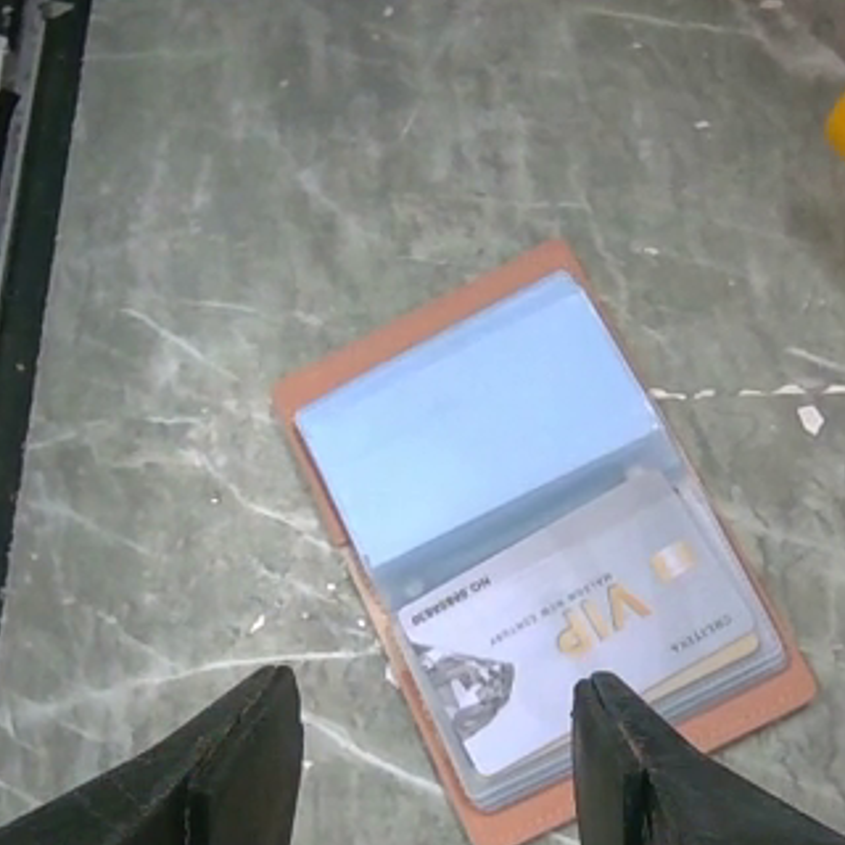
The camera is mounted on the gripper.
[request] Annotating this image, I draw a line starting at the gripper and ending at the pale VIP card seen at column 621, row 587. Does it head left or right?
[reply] Right
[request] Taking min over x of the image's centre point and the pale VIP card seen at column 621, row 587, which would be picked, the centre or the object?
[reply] The centre
